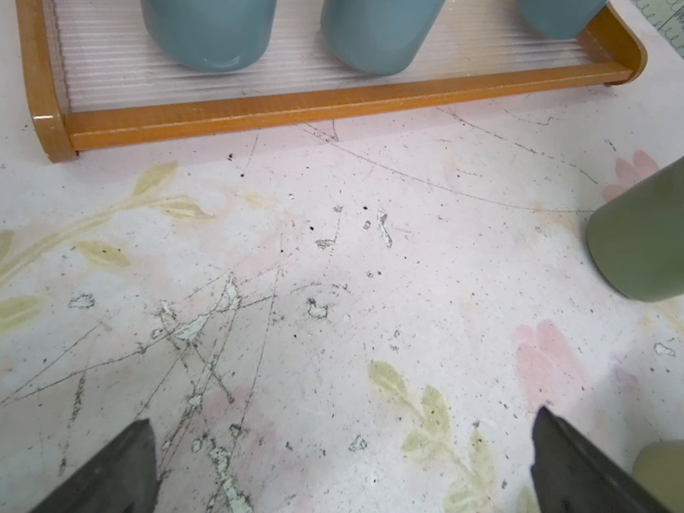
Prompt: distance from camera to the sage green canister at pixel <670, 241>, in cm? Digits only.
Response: 24.0

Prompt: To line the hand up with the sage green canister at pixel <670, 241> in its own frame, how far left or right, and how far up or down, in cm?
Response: 19.8 to the right, 3.1 down

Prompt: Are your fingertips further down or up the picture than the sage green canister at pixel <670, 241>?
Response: down

